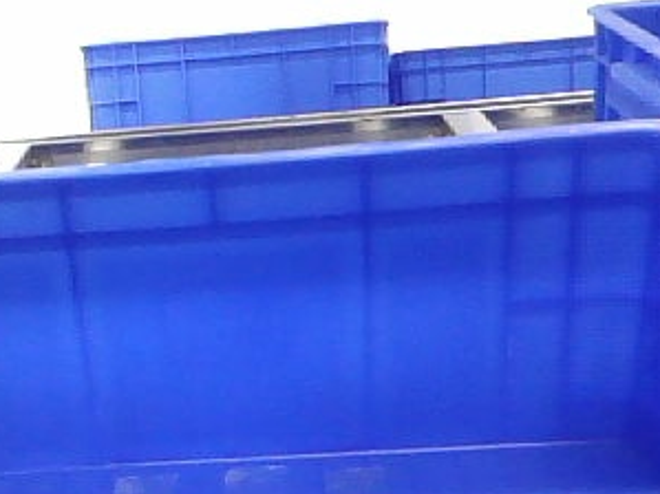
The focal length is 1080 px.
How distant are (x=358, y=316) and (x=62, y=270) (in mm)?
144

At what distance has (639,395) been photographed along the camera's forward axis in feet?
1.797

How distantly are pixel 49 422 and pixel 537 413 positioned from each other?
244 mm

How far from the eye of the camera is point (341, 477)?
53.7 centimetres

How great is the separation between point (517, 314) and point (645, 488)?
0.324ft

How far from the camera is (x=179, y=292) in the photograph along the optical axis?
51.6 cm

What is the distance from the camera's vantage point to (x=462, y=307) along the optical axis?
0.532m

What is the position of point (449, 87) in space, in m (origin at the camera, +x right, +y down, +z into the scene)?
(0.199, -0.272, 1.940)

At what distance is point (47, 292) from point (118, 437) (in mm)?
86

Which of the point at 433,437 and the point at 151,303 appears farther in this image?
the point at 433,437

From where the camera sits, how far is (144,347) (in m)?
0.524

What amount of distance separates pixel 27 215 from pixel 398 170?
0.172 metres

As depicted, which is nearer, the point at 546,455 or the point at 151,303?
the point at 151,303

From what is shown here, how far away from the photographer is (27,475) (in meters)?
0.539

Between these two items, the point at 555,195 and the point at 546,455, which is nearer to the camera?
the point at 555,195

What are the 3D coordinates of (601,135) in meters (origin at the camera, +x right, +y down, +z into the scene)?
(0.119, -0.049, 0.514)

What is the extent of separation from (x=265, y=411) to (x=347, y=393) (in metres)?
0.041

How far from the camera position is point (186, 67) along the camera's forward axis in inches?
61.17

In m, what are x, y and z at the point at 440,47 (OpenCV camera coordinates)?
(0.183, -0.339, 1.934)

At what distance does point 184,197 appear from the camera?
500 mm

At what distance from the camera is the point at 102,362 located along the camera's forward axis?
525mm
